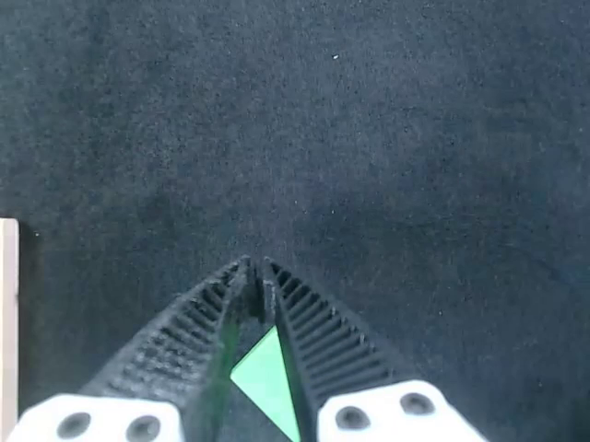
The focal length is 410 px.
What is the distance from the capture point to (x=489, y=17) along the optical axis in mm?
168

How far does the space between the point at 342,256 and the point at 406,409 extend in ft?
0.280

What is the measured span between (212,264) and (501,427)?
0.404 ft

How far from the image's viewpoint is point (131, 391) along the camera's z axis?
79 mm

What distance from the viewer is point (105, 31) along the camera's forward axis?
172mm

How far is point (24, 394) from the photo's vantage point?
0.515 ft

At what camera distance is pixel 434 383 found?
0.155 meters

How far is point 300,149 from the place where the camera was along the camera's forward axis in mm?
164

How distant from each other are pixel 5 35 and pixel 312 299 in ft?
0.571

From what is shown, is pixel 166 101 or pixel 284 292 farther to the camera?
pixel 166 101

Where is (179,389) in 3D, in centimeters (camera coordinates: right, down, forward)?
(-2.4, 3.2, 8.0)

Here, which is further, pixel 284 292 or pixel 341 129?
pixel 341 129

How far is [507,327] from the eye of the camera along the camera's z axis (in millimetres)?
156

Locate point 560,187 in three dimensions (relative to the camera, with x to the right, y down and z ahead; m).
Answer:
(0.098, -0.013, 0.160)

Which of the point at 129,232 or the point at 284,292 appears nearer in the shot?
the point at 284,292

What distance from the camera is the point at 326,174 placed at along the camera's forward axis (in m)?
0.163

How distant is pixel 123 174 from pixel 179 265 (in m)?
0.043
